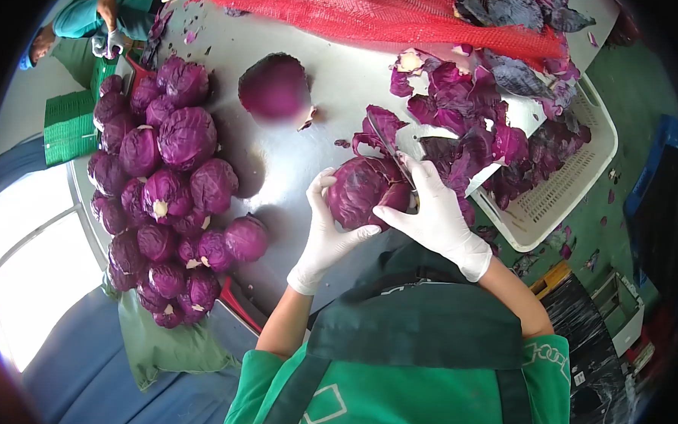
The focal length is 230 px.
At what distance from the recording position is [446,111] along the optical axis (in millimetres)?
305

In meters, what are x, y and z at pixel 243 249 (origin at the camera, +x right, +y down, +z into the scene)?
(-0.190, 0.074, 0.433)

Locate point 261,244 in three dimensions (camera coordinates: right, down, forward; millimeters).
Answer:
(-160, 66, 458)

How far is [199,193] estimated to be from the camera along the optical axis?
39.4 cm

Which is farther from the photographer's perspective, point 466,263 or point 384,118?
point 384,118

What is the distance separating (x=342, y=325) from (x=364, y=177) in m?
0.18

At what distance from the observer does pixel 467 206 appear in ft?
1.16

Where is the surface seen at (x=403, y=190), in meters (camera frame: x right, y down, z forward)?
(0.083, -0.028, 0.291)

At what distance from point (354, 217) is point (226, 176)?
0.934 ft

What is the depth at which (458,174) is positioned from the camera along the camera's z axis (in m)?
0.34

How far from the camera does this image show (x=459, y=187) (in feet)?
1.15

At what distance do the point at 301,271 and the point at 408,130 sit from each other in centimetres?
27.5

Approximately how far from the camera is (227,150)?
47.3 centimetres

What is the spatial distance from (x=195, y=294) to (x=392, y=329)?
0.52 metres

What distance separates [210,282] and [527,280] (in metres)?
1.46

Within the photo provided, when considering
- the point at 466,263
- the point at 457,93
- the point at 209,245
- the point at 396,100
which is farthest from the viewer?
the point at 209,245

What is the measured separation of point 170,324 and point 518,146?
3.168 feet

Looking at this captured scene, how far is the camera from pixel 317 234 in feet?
1.06

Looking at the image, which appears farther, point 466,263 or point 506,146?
point 506,146

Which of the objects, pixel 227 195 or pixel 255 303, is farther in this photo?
pixel 255 303

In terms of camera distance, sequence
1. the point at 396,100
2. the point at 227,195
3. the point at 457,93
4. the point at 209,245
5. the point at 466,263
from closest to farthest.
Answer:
1. the point at 466,263
2. the point at 457,93
3. the point at 396,100
4. the point at 227,195
5. the point at 209,245

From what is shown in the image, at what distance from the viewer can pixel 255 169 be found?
0.47 m

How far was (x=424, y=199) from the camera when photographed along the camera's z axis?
0.874 ft
